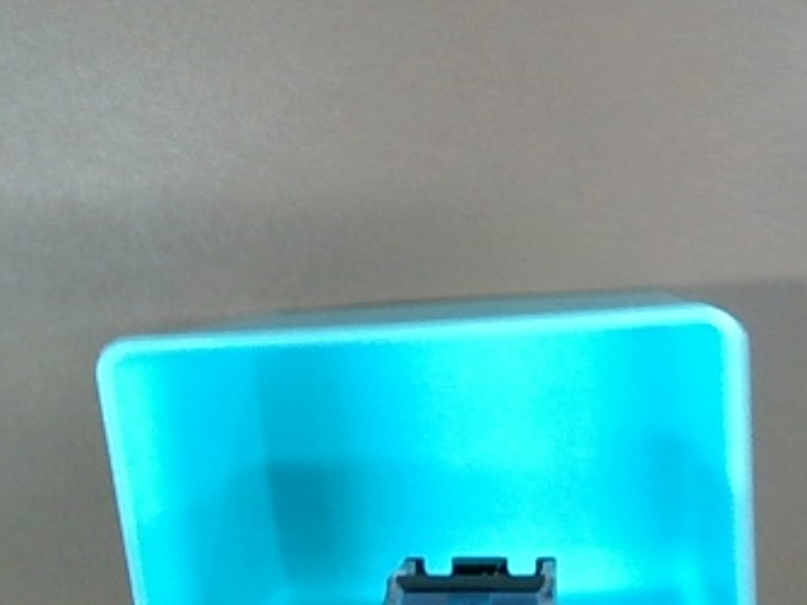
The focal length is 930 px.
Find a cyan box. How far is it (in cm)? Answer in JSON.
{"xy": [294, 454], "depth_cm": 28.6}
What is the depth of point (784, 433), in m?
0.275
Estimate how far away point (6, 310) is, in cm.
28.6
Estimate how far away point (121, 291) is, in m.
0.282
